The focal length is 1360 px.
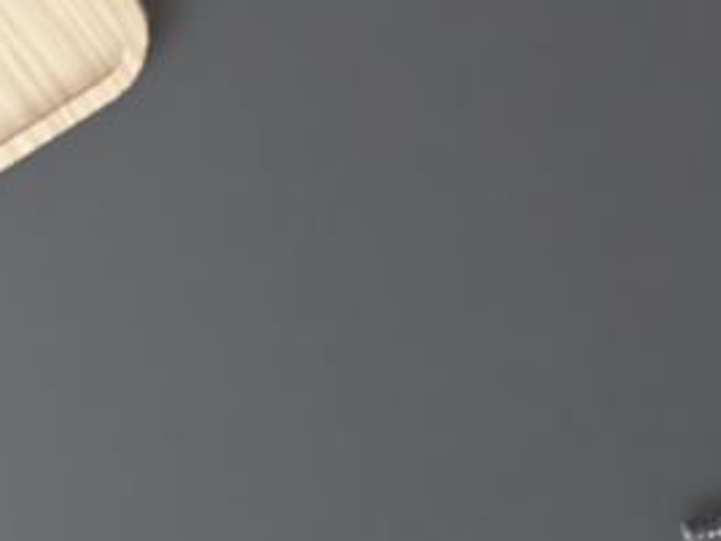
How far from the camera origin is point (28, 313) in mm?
372

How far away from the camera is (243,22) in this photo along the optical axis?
0.351 metres

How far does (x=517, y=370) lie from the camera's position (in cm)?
39.4

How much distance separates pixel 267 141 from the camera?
36.2cm

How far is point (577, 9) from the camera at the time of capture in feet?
1.179

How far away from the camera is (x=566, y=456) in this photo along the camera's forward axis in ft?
1.329

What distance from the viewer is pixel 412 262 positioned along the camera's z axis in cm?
37.9

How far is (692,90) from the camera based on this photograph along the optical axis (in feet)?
1.215
